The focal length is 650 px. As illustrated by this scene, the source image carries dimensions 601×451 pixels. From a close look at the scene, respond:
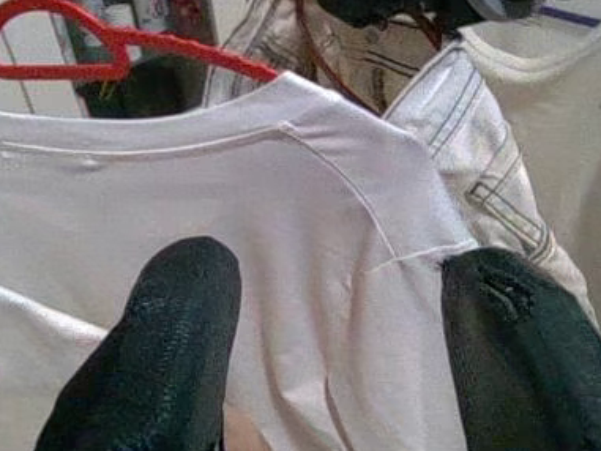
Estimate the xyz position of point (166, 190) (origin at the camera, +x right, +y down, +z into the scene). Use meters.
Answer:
(-0.063, -0.017, 0.302)

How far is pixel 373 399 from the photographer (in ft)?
1.151

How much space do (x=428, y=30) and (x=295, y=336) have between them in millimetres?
183

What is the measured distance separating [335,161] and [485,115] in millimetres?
92

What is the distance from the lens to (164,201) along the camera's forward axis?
305 mm

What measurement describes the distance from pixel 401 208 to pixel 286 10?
0.264 m

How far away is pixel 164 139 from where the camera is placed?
288mm

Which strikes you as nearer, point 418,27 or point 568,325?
point 568,325

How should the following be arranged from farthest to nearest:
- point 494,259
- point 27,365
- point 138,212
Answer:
1. point 138,212
2. point 27,365
3. point 494,259

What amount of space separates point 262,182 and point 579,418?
242mm

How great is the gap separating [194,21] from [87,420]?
94.2 centimetres

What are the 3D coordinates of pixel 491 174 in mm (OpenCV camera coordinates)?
(98, -27, 332)

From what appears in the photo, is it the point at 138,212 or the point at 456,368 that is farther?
the point at 138,212

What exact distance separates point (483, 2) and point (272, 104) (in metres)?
0.117

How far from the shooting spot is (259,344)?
34.7cm

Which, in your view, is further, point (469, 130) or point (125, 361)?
point (469, 130)

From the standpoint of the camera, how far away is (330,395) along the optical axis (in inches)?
13.99

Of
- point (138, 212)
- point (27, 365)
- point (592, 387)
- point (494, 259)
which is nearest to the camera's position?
point (592, 387)

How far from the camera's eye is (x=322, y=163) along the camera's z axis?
0.292m

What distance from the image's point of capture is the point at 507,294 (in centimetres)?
8.1

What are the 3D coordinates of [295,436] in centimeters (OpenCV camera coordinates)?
(-0.3, 12.2, 37.6)

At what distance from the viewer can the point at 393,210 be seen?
0.304 metres

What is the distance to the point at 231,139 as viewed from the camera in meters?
0.286
